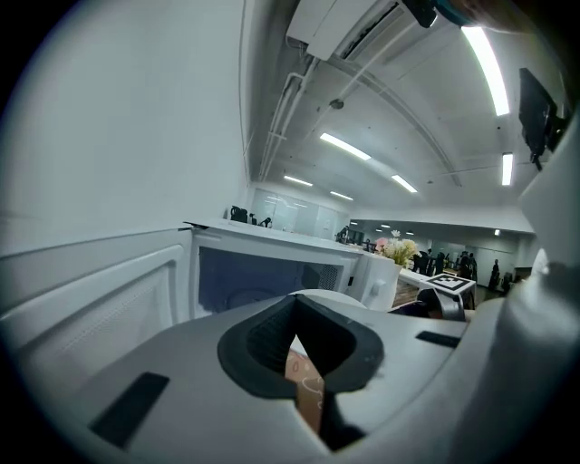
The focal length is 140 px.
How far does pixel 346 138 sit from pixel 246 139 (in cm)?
254.3

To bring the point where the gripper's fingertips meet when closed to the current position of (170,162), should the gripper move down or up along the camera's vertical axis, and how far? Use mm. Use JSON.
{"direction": "up", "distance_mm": 349}

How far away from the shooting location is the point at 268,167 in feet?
13.02

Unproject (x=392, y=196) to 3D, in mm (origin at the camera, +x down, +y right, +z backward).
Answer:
(-1349, 3971, -4572)

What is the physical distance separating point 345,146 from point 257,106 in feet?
5.75

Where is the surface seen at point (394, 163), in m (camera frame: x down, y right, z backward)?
(-1.998, 3.066, -3.264)

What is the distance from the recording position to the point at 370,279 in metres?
0.26

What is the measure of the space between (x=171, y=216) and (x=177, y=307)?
25.45 inches

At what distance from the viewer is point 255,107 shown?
5.415ft

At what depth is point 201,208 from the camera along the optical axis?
3.239ft

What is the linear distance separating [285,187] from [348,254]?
516.4 cm

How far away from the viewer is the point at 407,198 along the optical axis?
4261 mm

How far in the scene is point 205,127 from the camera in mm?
624

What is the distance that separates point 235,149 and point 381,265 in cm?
189.7

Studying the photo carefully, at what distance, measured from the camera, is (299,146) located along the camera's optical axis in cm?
389.7

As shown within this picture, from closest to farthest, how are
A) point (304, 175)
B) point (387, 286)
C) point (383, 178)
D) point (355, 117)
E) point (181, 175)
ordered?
point (387, 286), point (181, 175), point (355, 117), point (383, 178), point (304, 175)

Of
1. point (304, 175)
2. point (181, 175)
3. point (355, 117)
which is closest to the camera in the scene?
point (181, 175)

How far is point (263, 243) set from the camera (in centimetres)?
21.7

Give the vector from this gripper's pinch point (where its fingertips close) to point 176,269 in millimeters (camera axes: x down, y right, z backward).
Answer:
(-4, -152, -28)

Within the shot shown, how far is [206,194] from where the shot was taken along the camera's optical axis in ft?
3.31

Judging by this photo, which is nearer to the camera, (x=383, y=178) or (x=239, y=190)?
(x=239, y=190)

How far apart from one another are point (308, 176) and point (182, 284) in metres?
5.64

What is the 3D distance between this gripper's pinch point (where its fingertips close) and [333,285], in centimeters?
21.7

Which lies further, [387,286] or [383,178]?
[383,178]

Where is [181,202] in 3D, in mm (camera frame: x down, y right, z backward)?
(-158, -621, -643)

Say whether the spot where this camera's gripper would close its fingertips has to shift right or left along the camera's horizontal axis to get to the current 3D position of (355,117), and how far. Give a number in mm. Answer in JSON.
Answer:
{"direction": "right", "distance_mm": 1345}

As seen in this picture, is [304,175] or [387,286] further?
[304,175]
